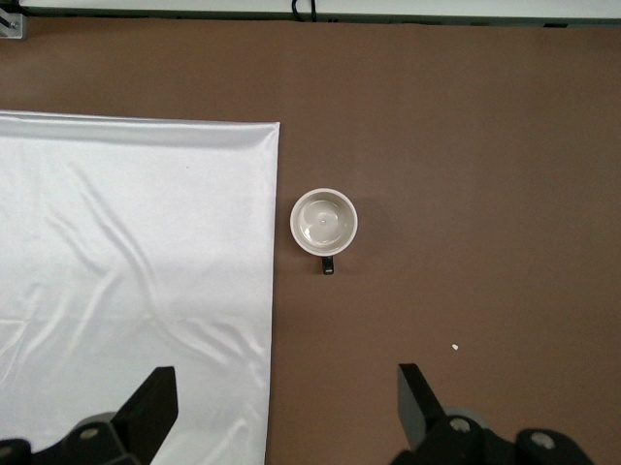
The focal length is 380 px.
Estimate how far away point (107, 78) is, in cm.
61.4
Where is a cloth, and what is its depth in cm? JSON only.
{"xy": [137, 222], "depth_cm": 61.4}
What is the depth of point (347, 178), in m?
0.608
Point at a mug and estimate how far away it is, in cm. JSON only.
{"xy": [324, 218], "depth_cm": 60.7}
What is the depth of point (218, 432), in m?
0.616
